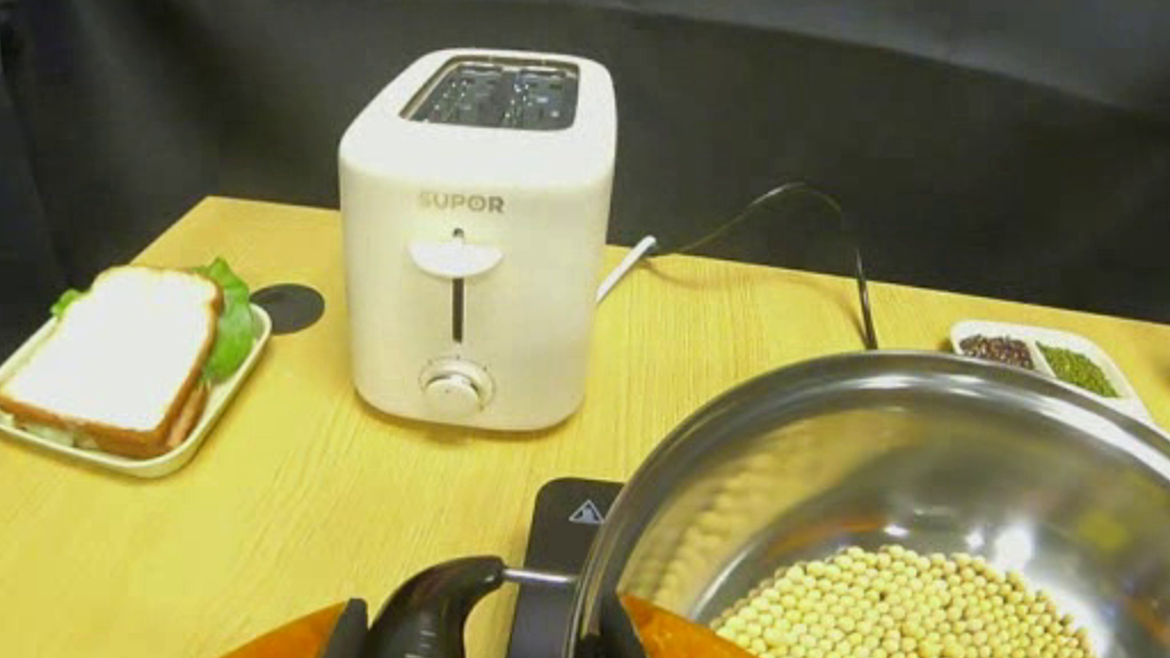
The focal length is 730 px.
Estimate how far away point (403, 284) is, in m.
0.301
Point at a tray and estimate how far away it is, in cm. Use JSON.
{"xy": [222, 391], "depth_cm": 33.9}
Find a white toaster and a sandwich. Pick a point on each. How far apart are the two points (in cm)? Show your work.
White toaster: at (476, 151), depth ~ 27.7 cm
Sandwich: at (151, 339), depth ~ 32.6 cm
Difference in the image plane ~ 18.3 cm
Depth difference = 32.6 - 27.7 = 4.9 cm
Distance = sqrt(difference in the image plane**2 + depth difference**2) = sqrt(18.3**2 + 4.9**2) = 18.9 cm
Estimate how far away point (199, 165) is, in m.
0.588
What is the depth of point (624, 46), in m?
0.521
